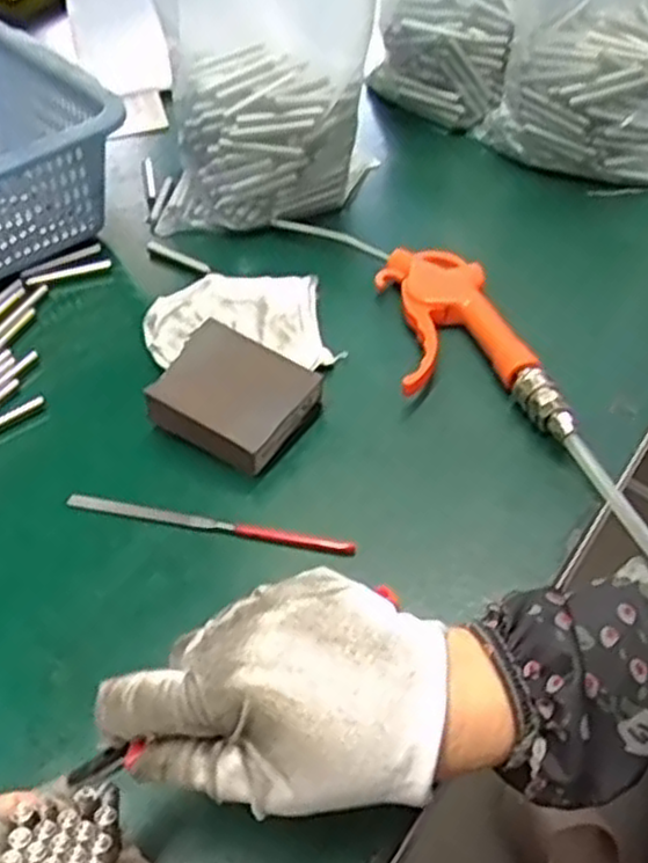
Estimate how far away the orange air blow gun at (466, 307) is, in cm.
51.6
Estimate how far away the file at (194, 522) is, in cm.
44.3
